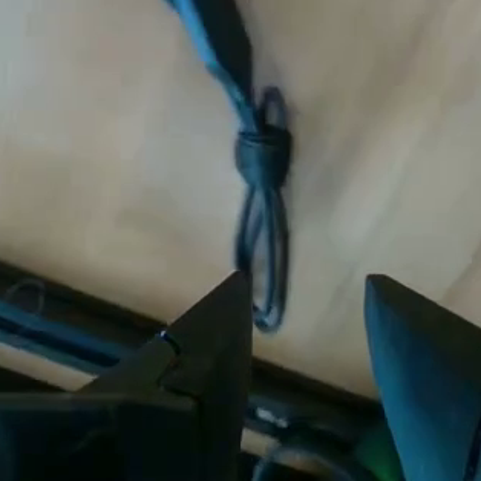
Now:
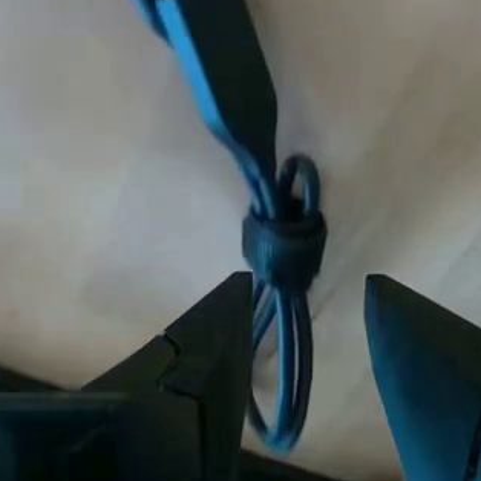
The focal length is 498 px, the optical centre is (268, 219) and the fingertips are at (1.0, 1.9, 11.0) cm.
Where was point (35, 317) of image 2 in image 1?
[83, 239]
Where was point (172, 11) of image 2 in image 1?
out of view
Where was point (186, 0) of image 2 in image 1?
out of view
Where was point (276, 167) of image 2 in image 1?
[254, 96]
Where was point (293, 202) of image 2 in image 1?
[268, 126]
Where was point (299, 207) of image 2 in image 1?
[272, 128]
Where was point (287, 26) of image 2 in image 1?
out of view
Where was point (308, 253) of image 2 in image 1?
[285, 161]
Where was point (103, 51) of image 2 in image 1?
[131, 21]
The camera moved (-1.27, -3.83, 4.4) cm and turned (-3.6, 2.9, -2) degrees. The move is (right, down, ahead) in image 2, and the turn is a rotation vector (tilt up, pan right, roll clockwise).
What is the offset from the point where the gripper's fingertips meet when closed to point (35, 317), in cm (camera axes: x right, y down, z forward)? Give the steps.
Same point in image 1: (83, 239)
Lens distortion: small
With the camera's turn undone = (83, 239) rotated by (3.6, -2.9, 2) degrees = (54, 201)
Parallax in y = 201 - 317 = -116 px
Pixels from centre = 201 - 219 = -18 px
Depth = (focal length × move down - pixels from centre × move ahead) / parallax = (498 × (-3.83) - (-18) × 4.4) / (-116) = (-1907.34 - (-79.2)) / (-116) = -1828.14 / (-116) = 15.8 cm
Right of the camera = (x - centre x) × depth / focal length = (35 - 268) × 15.8 / 498 = -7.4 cm
Down from the camera = (y - centre y) × depth / focal length = (317 - 219) × 15.8 / 498 = 3.1 cm
Offset = (right, down, depth) - fingertips = (-7.4, 3.1, 15.8) - (1.0, 1.9, 11.0) = (-8.4, 1.2, 4.8) cm
Would the fingertips close on that exact spot? no
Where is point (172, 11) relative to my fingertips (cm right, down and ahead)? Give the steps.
Same point in image 1: out of view, so can't triangulate
Estimated depth ≈ 9.8 cm
Right of the camera = (x - centre x) × depth / focal length = (172 - 268) × 9.8 / 498 = -1.9 cm
Down from the camera = (y - centre y) × depth / focal length = (11 - 219) × 9.8 / 498 = -4.1 cm
Offset = (right, down, depth) - fingertips = (-1.9, -4.1, 9.8) - (1.0, 1.9, 11.0) = (-2.9, -6.0, -1.2) cm
Would the fingertips close on that exact spot? no
